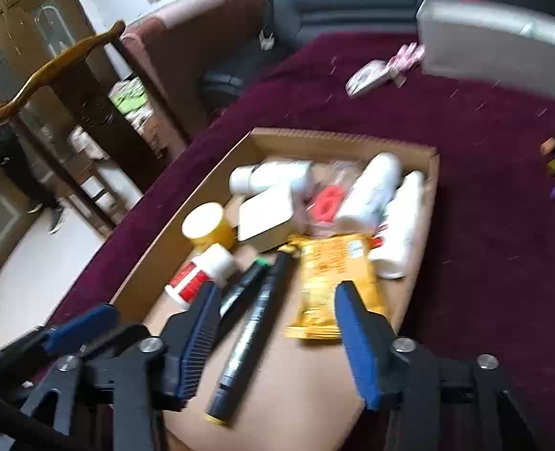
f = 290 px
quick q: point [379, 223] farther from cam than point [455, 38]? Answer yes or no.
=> No.
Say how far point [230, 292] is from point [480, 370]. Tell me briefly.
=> Close to 18.6 cm.
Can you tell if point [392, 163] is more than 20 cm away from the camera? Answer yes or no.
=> Yes.
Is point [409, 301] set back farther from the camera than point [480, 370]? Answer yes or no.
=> Yes.
